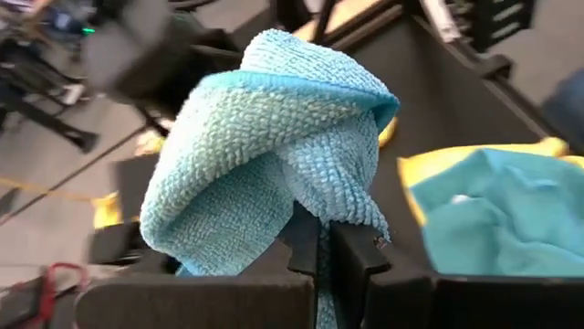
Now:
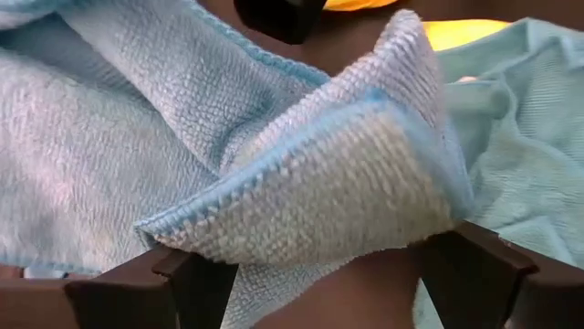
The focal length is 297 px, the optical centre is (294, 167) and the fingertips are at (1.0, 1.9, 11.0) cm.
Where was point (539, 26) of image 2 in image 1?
[493, 152]
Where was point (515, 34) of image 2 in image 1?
[478, 157]
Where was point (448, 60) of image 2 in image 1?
[439, 183]
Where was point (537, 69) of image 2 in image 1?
[507, 189]
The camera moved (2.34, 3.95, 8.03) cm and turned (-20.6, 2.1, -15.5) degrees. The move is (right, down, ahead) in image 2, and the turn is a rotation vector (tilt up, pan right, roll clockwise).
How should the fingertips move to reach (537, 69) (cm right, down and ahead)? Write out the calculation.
Same point in image 1: (507, 189)
Lens distortion: small
Corrected for the turn = (507, 189) rotated by (20.6, -2.1, 15.5) degrees = (493, 137)
Parallax in y = 137 - 69 = 68 px
Pixels from centre = 137 - 167 = -30 px
Depth = (focal length · move down - pixels from centre · move ahead) / parallax = (297 · 3.95 - (-30) · 8.03) / 68 = (1173.15 - (-240.9)) / 68 = 1414.05 / 68 = 20.8 cm
Right of the camera ≈ 17.3 cm
Down from the camera ≈ -6.9 cm
From the fingertips = (right, down, depth) - fingertips = (17.3, -6.9, 20.8) - (1.0, 1.9, 11.0) = (16.3, -8.8, 9.8) cm
If I closed now, would that point be between the fingertips? no
